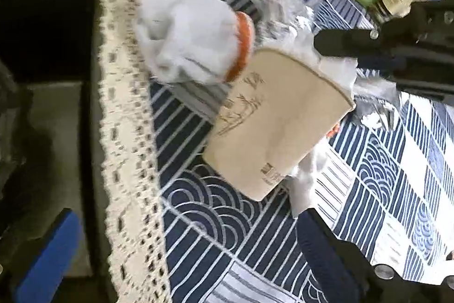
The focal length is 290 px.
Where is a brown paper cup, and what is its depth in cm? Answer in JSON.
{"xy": [282, 106], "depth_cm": 16.6}
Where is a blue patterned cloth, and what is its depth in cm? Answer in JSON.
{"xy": [398, 194], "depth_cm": 29.0}
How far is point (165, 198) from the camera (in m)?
0.199
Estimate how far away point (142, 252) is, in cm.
18.0
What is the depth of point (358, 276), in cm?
6.7
